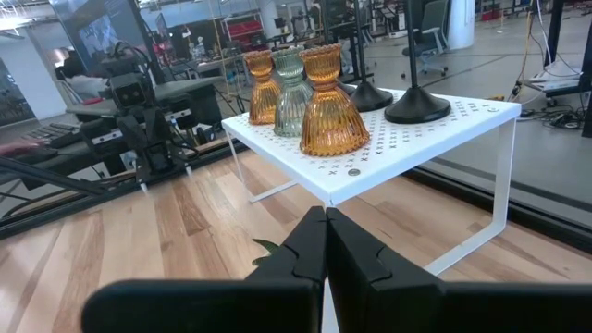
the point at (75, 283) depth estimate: 425 millimeters
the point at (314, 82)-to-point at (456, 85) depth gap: 3287 millimeters
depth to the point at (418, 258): 343 millimeters
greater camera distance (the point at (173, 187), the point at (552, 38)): The point at (552, 38)
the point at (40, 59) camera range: 3293 millimeters
